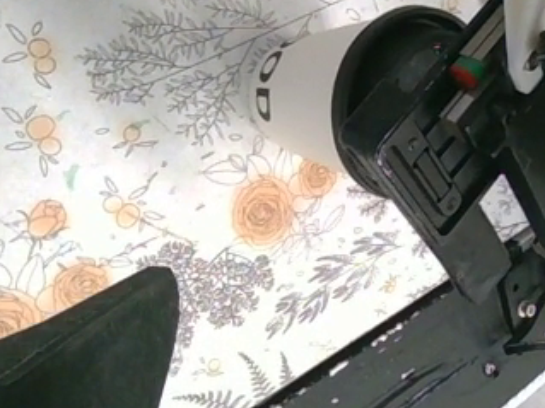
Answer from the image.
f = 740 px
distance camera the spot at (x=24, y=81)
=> Approximately 36.1 cm.
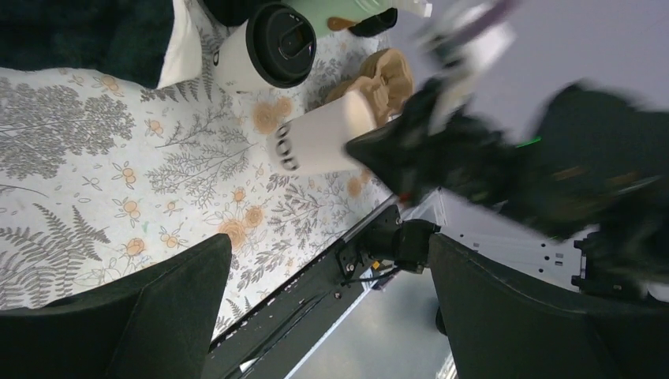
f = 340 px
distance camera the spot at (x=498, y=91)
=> Approximately 70.3 cm.
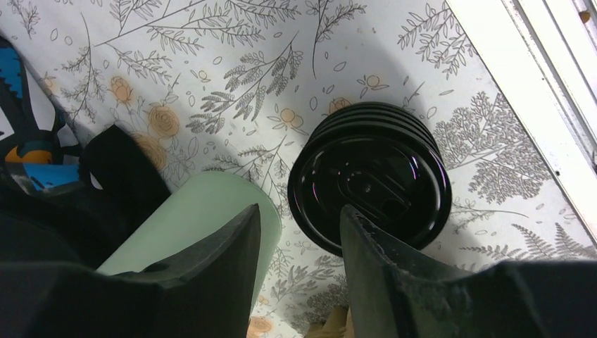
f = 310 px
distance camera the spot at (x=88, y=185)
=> Approximately 24.0 cm.
